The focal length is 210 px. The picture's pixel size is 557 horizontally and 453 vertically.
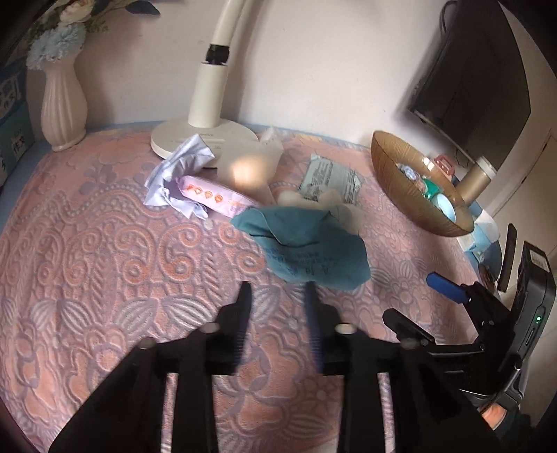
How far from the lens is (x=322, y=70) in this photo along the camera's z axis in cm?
31.6

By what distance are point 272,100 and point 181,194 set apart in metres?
0.292

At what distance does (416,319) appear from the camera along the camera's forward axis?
19.8 cm

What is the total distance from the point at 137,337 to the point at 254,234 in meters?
0.121

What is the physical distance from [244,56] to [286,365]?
16.49 inches

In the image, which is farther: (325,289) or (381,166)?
(381,166)

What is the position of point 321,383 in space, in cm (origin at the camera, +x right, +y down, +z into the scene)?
(3.6, 11.7, 13.5)

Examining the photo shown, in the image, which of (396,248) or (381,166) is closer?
(396,248)

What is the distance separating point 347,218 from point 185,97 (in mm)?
332

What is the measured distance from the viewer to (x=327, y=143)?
0.404 metres

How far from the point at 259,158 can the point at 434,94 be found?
40.7 centimetres

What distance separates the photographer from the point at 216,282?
16.5cm

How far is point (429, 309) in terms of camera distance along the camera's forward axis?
0.211m

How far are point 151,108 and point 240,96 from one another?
0.540 ft

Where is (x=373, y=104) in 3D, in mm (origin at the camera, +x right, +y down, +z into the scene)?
(226, -299, 398)

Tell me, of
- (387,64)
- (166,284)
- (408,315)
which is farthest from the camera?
(387,64)

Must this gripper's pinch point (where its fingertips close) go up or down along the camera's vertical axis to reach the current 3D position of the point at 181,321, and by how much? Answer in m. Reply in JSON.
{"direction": "down", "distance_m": 0.030}

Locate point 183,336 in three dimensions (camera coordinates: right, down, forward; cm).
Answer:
(-6.5, 7.4, 13.0)

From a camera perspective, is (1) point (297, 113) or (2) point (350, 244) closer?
(2) point (350, 244)

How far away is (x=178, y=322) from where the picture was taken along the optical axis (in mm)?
135

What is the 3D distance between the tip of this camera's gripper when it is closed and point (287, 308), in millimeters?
48

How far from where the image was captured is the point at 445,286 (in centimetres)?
17.6

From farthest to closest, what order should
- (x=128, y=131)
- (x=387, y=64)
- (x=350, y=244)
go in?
(x=387, y=64) > (x=128, y=131) > (x=350, y=244)

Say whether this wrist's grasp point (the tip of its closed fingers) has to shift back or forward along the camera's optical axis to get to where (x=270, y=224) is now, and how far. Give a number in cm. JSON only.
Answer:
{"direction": "forward", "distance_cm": 2.9}

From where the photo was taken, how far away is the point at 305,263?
0.166m

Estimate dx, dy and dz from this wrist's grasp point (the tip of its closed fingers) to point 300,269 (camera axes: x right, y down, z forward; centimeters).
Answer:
(1.9, -0.7, 3.4)

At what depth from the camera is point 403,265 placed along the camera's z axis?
0.803 ft
